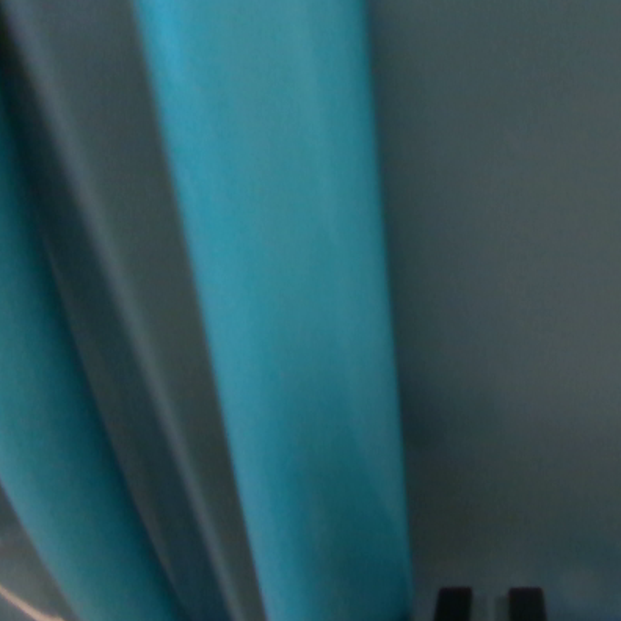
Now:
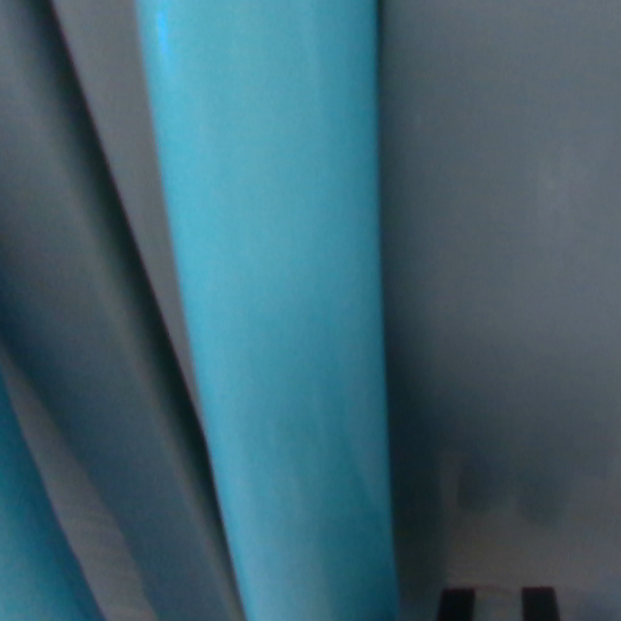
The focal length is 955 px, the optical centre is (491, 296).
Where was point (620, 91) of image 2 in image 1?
out of view
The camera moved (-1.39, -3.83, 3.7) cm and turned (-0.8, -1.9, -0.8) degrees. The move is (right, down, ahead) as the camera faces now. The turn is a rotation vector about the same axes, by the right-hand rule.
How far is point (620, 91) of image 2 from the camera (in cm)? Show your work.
Same point in image 1: out of view, so can't triangulate
Depth ~ 10.1 cm
